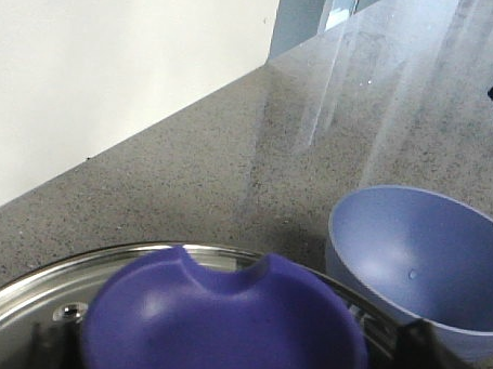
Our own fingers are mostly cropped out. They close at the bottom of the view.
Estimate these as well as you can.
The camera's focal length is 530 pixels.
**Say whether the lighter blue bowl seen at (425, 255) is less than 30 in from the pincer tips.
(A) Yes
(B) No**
(A) Yes

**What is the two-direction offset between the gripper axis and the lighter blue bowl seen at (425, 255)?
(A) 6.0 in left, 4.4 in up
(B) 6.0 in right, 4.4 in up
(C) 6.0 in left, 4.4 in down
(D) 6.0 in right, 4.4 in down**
(D) 6.0 in right, 4.4 in down

